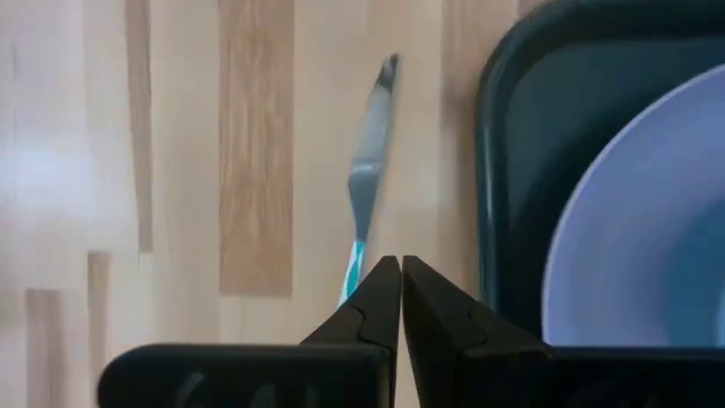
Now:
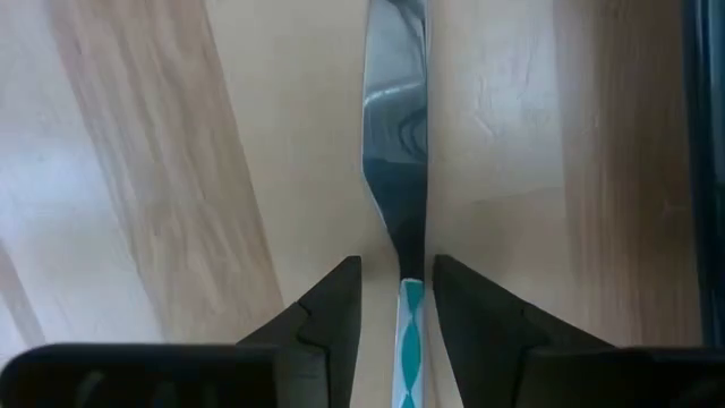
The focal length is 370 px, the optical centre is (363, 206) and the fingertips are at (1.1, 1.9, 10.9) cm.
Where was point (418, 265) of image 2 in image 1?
[364, 233]
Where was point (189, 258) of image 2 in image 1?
[249, 213]
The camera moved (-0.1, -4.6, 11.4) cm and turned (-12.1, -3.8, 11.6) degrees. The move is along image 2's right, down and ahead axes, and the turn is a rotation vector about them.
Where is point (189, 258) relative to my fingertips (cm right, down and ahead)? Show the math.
Same point in image 1: (249, 213)
Lens distortion: small
Corrected for the turn = (249, 213) rotated by (12.1, 3.8, -11.6) degrees = (270, 156)
Parallax in y = 156 - 258 = -102 px
Pixels from centre = 156 - 206 = -50 px
Depth = (focal length * move down - pixels from centre * move ahead) / parallax = (370 * (-4.6) - (-50) * 11.4) / (-102) = (-1702 - (-570)) / (-102) = -1132 / (-102) = 11.1 cm
Right of the camera = (x - centre x) * depth / focal length = (189 - 363) * 11.1 / 370 = -5.2 cm
Down from the camera = (y - centre y) * depth / focal length = (258 - 206) * 11.1 / 370 = 1.6 cm
From the fingertips = (right, down, depth) - fingertips = (-5.2, 1.6, 11.1) - (1.1, 1.9, 10.9) = (-6.3, -0.3, 0.2) cm
Between the fingers? no
